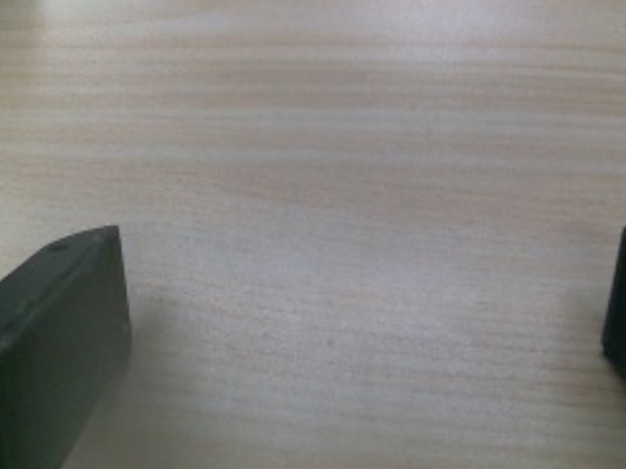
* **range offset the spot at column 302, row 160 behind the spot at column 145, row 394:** 2.1 cm.
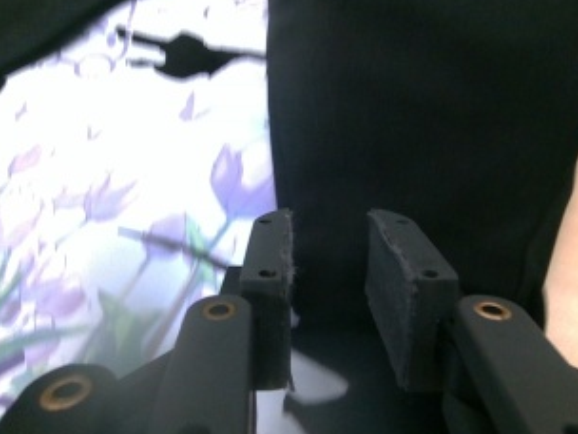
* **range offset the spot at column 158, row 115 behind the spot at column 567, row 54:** 4.3 cm.
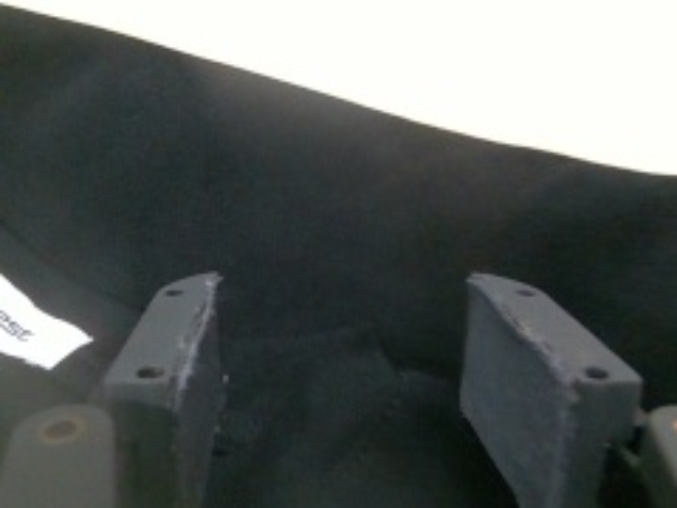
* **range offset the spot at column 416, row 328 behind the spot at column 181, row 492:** 5.2 cm.
